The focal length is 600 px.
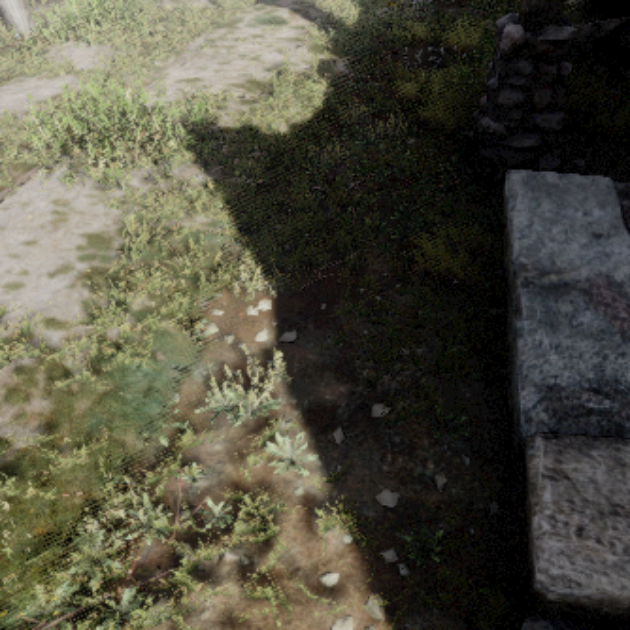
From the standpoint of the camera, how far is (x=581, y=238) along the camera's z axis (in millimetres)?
3723

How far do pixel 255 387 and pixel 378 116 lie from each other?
410 cm

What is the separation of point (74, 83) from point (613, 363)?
6805mm

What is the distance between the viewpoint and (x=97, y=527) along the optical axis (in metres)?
3.13

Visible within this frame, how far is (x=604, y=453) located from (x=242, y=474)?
1.90 m

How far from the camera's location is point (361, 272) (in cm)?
470

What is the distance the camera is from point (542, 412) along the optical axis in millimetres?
2707

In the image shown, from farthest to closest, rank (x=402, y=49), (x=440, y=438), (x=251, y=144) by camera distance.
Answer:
1. (x=402, y=49)
2. (x=251, y=144)
3. (x=440, y=438)

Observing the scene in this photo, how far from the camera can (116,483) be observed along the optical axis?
134 inches

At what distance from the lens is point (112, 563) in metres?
2.95

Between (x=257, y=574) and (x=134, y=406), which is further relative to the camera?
(x=134, y=406)

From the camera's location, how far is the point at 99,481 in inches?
135

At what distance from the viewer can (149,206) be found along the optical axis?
512cm

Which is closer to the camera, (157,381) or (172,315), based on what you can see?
(157,381)

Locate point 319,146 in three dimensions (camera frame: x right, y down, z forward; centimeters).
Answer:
(6, -170, 626)

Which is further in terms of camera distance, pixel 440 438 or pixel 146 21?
pixel 146 21

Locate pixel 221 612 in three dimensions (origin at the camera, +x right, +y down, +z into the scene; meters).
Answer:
(-0.45, 1.44, 2.85)

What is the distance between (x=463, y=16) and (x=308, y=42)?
107 inches

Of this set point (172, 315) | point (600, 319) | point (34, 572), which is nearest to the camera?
point (34, 572)

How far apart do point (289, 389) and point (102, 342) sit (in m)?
1.28

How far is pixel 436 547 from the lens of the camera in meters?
2.97

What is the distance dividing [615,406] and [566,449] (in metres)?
0.38

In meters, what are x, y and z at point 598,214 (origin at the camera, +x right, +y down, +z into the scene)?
(1.86, -0.65, 3.94)
